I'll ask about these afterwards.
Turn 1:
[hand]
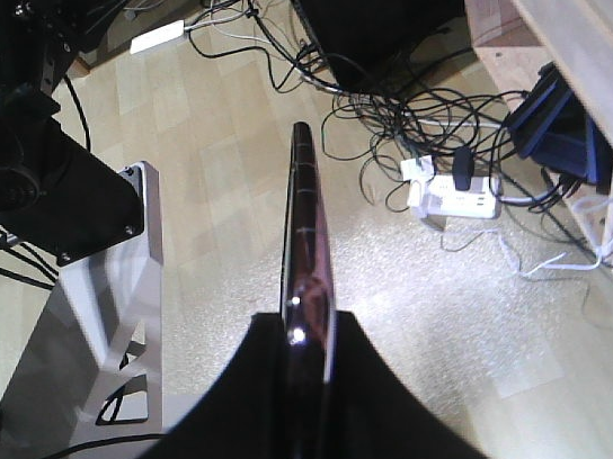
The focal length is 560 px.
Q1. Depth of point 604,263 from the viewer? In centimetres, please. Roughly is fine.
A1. About 110 cm

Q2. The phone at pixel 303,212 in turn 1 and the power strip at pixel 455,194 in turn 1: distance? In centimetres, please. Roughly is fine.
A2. About 122 cm

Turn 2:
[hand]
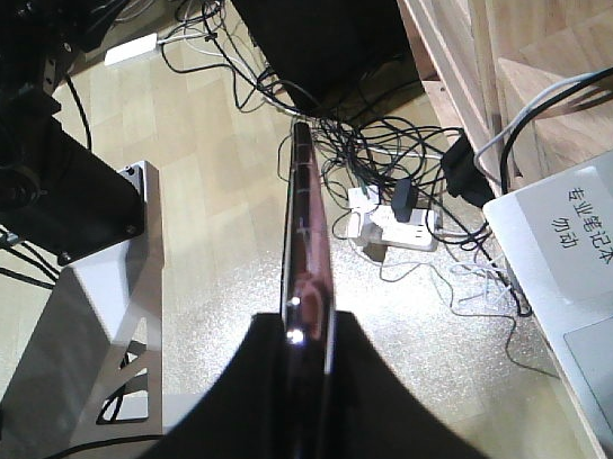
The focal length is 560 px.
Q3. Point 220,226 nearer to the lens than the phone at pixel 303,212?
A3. No

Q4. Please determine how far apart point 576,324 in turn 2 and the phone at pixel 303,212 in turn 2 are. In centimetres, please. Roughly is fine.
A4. About 26 cm

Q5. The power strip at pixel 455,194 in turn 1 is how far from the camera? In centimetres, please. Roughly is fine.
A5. About 128 cm

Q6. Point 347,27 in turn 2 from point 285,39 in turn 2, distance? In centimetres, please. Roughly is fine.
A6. About 16 cm

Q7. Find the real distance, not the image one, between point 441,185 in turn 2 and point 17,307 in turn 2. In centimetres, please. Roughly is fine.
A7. About 131 cm

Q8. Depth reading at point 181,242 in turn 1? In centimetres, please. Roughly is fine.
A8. About 156 cm

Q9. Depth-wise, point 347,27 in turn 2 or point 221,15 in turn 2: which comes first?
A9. Point 347,27 in turn 2

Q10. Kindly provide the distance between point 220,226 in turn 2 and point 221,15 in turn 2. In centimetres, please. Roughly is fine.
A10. About 90 cm

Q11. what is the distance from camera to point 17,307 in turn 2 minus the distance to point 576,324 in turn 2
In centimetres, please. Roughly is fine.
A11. About 139 cm

